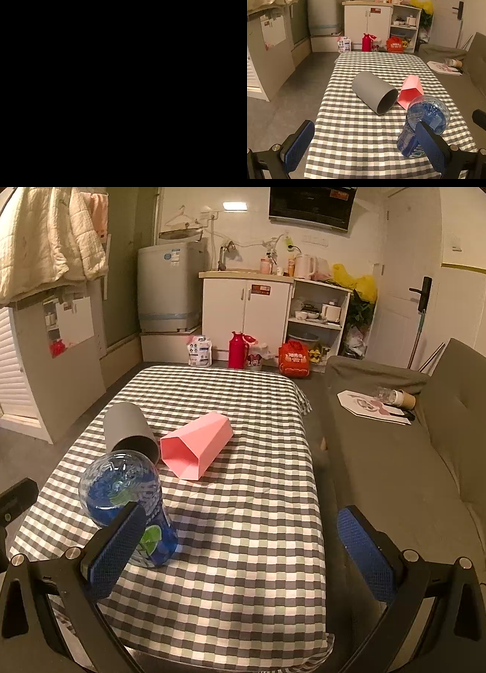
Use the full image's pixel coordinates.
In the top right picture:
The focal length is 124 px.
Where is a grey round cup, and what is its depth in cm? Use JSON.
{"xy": [374, 92], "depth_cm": 26.2}
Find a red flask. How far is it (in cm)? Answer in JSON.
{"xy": [366, 42], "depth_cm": 155.7}
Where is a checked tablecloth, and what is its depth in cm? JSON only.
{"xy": [361, 141], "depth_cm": 22.9}
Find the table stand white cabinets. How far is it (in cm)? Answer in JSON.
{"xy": [367, 21], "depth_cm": 170.6}
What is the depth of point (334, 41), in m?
1.806
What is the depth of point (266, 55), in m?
0.857
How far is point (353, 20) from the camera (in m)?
1.699
